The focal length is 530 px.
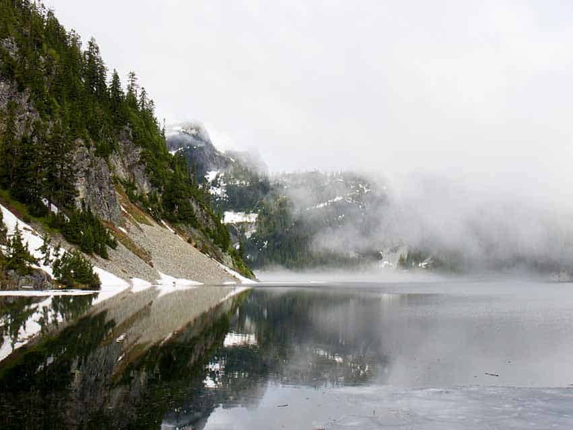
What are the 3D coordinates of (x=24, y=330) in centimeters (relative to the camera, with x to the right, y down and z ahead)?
(-1535, 675, 3118)

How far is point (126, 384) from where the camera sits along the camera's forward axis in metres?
19.3

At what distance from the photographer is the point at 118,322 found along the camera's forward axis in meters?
37.2

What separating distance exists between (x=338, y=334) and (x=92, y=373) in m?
19.9

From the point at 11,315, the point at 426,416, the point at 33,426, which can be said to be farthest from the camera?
the point at 11,315

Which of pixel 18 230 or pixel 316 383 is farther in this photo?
pixel 18 230

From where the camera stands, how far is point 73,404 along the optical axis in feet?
53.1

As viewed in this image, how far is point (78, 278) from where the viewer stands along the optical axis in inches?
2948

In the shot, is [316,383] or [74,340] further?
[74,340]

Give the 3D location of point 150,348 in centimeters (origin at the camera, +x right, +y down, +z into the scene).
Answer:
(-707, 695, 2767)

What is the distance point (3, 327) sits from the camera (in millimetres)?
31751

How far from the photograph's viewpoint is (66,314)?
1617 inches

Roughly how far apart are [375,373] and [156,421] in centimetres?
1181

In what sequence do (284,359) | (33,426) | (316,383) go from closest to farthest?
(33,426) < (316,383) < (284,359)

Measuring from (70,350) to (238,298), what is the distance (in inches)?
1848

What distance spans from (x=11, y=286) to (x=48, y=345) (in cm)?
4461

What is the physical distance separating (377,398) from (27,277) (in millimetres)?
61159

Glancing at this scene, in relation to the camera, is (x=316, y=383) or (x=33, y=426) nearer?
(x=33, y=426)

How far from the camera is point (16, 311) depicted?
4099 cm

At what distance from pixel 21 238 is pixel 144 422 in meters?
61.2

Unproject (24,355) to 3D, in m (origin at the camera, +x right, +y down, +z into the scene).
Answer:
(-11.58, 6.22, 23.52)

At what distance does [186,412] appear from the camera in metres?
16.0

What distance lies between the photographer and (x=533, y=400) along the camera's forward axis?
62.9 ft
